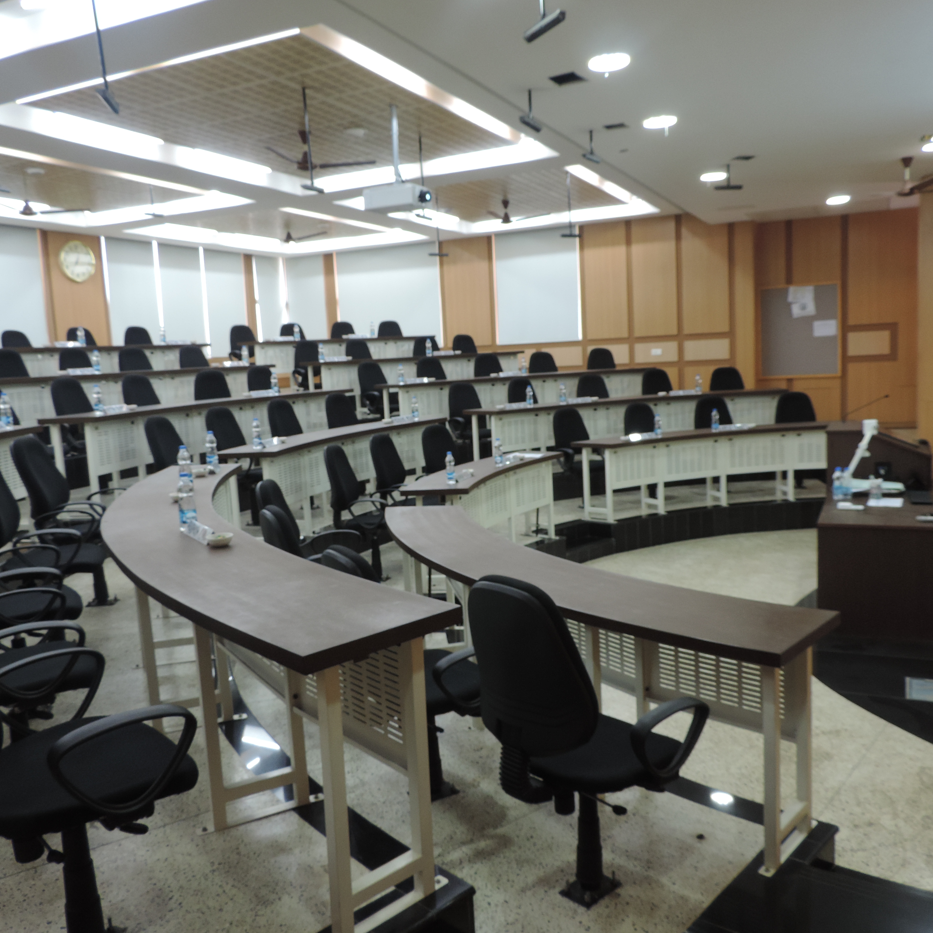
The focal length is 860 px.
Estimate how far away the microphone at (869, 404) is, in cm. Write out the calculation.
Edges: (843, 417), (888, 394)
Real size across the view ≈ 45.3 cm
Apparent size = sqrt((888 - 843)^2 + (417 - 394)^2) = 51 px
Distance = focal length * real size / apparent size = 860 * 45.3 / 51 = 763.9 cm
